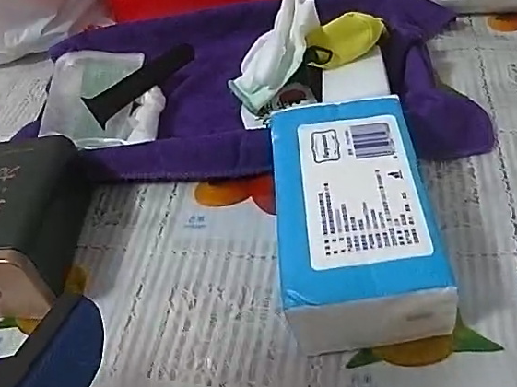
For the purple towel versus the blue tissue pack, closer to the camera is the blue tissue pack.
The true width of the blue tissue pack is 0.086m.
